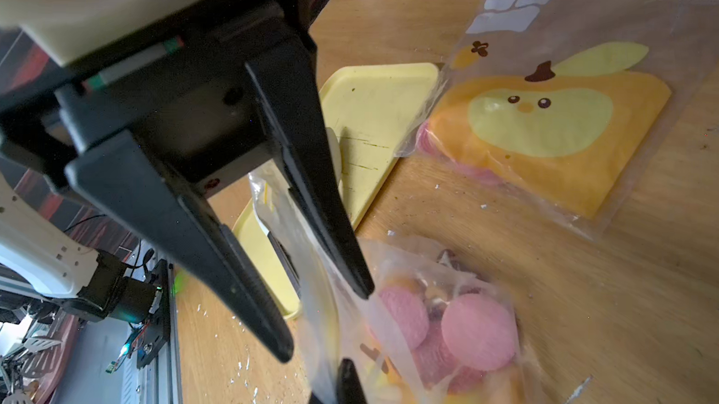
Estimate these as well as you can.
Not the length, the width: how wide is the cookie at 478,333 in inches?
Somewhere near 1.6 inches.
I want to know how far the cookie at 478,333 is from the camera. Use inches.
Roughly 6.9 inches.
